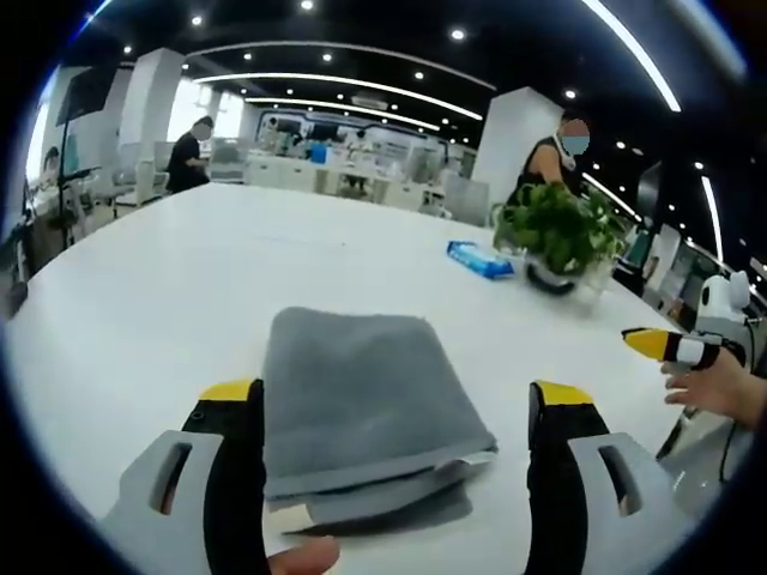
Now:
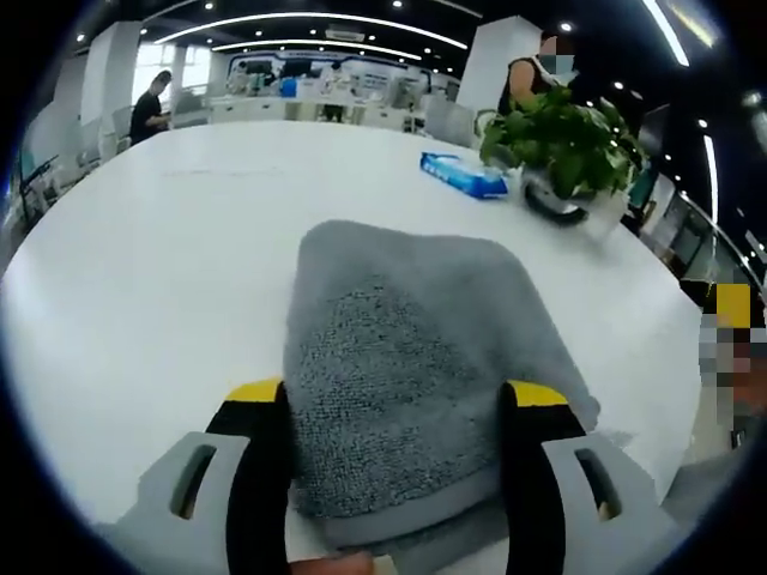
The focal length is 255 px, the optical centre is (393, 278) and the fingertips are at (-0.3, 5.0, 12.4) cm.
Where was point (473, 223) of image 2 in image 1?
[487, 299]
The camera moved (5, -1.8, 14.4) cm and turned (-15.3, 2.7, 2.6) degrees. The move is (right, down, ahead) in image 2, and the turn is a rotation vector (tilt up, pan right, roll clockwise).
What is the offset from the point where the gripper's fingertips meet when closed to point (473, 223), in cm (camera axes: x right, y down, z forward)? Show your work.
Match in image 1: (487, 299)
Lens distortion: small
With the camera's turn undone = (487, 299) rotated by (15.3, -2.7, -2.6) degrees = (474, 226)
Shift in y = 226 - 223 = 3 px, too small to triangulate
Estimated depth ≈ 33.4 cm
Right of the camera ≈ 11.1 cm
Down from the camera ≈ -7.5 cm
From the fingertips = (right, down, depth) - fingertips = (11.1, -7.5, 33.4) - (-0.3, 5.0, 12.4) = (11.4, -12.5, 21.0) cm
Is that point where the fingertips would close? no
